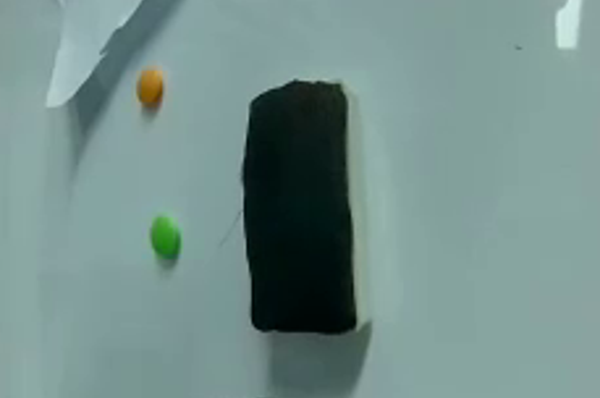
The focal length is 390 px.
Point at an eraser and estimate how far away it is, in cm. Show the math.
Location: (302, 208)
Edge pixels: (298, 79), (310, 333)
Apparent span = √((310 − 298)² + (333 − 79)²) = 254 px
True span ≈ 11.1 cm
Depth = focal length × true span ÷ apparent span = 390 × 11.1 ÷ 254 = 17.0 cm
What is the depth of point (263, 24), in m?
0.23
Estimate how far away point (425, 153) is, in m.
0.17
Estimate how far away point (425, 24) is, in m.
0.17
